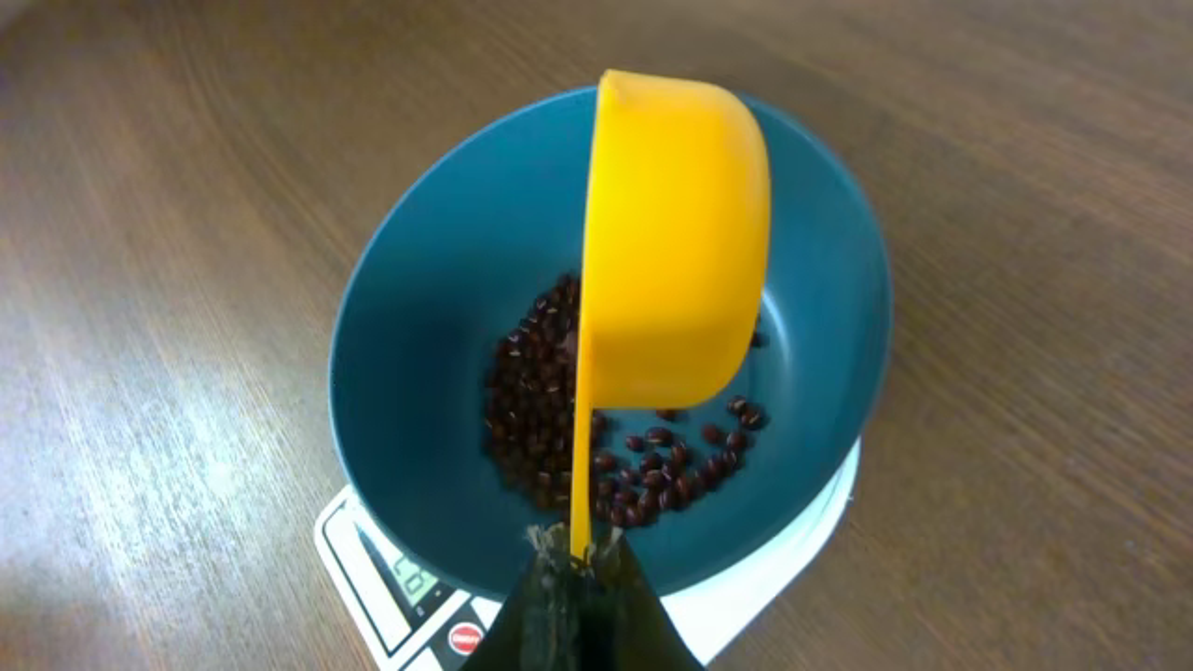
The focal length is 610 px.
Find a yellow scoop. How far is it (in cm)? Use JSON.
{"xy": [677, 220], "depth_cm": 10.3}
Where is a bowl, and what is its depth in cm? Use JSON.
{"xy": [478, 239], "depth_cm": 24.0}
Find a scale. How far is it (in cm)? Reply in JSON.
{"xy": [420, 617], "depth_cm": 23.8}
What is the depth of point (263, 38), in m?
0.491
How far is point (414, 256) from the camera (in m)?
0.224
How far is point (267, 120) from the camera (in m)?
0.439
